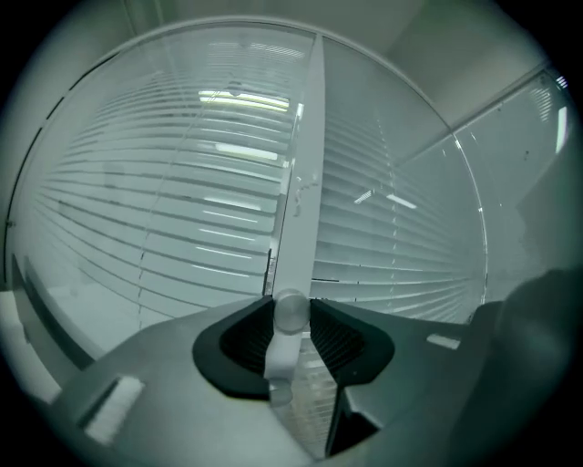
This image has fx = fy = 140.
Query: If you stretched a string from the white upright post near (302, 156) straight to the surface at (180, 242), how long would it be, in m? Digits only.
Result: 0.168
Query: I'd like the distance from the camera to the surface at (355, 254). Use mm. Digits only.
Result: 179
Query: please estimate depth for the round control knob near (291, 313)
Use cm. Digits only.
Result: 10.0
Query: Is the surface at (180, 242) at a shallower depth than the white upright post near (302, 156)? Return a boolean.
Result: True
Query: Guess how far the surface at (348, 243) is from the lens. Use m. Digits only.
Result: 0.178
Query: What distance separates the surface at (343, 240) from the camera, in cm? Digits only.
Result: 17.7
